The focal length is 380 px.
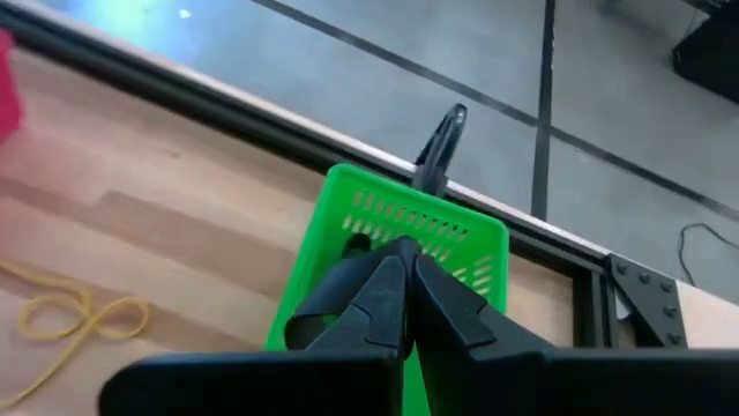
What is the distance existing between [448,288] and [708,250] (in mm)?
2288

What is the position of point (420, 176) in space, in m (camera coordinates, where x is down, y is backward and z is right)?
(-0.023, -0.268, 0.031)

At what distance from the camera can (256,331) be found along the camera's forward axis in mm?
213

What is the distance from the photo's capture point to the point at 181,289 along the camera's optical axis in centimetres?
21.2

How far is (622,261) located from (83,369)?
35.0 centimetres

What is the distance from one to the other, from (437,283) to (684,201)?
237.0cm

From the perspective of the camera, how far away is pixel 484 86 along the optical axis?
6.121 ft

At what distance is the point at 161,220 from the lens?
228mm

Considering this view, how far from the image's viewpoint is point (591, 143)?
1.895 meters

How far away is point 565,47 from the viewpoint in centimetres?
228.7

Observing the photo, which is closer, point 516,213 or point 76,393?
point 76,393

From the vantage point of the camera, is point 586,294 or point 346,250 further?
point 586,294

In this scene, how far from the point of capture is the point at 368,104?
156.8cm

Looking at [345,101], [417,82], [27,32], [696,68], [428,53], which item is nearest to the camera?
[27,32]

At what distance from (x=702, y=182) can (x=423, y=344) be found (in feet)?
8.575

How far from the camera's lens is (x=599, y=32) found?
8.279 ft

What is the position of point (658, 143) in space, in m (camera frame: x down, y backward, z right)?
(-0.359, -2.077, 1.572)

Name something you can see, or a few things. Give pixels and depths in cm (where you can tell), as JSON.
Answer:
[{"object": "green basket", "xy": [375, 237], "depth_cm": 24.9}, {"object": "dark thick band", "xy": [312, 326]}]
